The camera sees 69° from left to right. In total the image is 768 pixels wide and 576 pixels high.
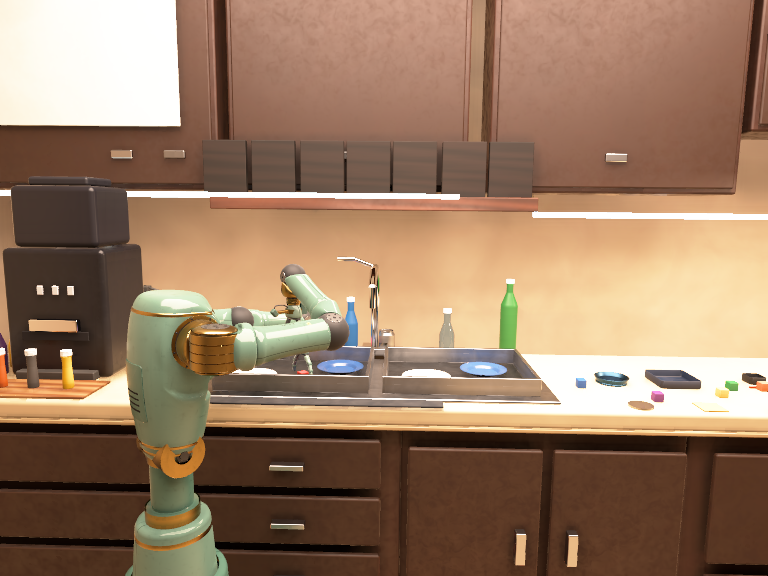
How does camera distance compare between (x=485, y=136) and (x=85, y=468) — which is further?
(x=485, y=136)

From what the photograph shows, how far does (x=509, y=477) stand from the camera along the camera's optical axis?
1611 millimetres

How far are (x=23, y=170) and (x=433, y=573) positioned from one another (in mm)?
2049

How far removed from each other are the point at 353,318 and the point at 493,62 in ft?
3.565

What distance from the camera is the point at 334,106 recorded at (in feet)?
6.717

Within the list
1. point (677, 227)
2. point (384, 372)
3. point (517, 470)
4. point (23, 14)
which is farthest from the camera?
point (677, 227)

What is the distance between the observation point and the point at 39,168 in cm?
210.8

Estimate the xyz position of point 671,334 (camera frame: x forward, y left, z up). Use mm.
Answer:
(2704, -1400, -226)

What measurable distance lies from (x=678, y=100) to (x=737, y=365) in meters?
1.002

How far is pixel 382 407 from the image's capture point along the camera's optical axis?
5.264ft

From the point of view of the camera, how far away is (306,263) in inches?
106.39

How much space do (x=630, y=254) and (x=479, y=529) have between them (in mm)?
1613

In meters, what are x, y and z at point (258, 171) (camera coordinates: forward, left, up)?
(2.044, 0.462, 0.429)

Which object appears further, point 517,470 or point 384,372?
point 384,372

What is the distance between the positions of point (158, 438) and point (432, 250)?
173.3cm

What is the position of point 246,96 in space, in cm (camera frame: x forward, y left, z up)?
(205.1, 50.8, 70.7)

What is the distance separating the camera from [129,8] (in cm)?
200.1

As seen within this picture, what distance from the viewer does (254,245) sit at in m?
2.696

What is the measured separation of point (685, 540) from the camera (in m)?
1.672

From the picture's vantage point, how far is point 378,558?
1660 millimetres

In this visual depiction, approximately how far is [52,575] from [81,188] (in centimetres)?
119.8

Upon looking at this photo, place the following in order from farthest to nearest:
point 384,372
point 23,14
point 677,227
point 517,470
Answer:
point 677,227
point 23,14
point 384,372
point 517,470

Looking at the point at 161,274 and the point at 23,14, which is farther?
the point at 161,274
